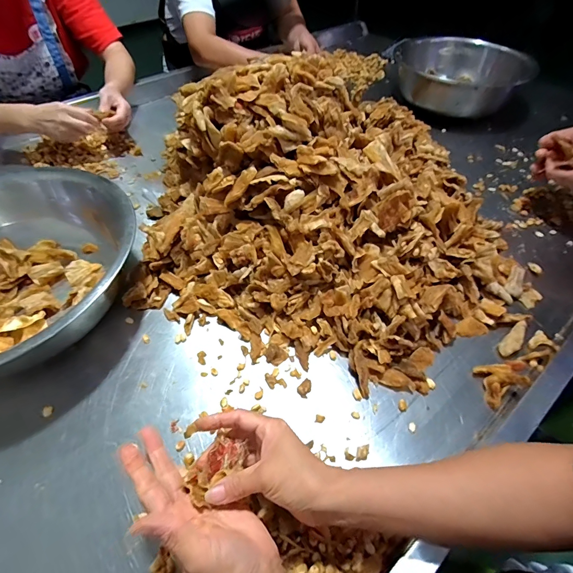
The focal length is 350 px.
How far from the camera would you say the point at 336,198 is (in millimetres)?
483

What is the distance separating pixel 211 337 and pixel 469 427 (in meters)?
0.322

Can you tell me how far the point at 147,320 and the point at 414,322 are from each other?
0.349m

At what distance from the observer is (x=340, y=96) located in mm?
531

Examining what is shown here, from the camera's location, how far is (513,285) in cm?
47.7

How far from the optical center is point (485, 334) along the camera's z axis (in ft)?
1.490

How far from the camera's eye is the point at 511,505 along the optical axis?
240 millimetres

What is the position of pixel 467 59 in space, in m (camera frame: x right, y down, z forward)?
(0.420, -0.527, 0.803)

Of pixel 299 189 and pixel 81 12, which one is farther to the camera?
pixel 81 12

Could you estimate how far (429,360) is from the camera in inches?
16.93

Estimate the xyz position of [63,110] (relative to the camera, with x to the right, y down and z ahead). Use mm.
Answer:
(-383, -303, 594)

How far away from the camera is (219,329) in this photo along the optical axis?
46.1 centimetres

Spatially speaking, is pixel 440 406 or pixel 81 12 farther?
pixel 81 12

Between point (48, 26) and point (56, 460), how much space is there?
2.756 feet

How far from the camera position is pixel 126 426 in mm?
387

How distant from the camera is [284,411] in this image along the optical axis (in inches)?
15.62

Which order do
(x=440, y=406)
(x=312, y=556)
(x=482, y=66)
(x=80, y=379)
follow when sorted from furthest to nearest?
(x=482, y=66) → (x=80, y=379) → (x=440, y=406) → (x=312, y=556)

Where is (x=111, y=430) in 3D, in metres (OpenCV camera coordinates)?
(-0.194, 0.159, 0.383)

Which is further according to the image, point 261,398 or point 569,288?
point 569,288

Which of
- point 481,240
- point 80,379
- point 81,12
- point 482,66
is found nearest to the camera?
point 80,379

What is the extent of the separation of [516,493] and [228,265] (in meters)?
0.383

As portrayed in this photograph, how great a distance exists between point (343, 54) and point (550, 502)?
106.1cm

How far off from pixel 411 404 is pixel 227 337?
0.237 metres
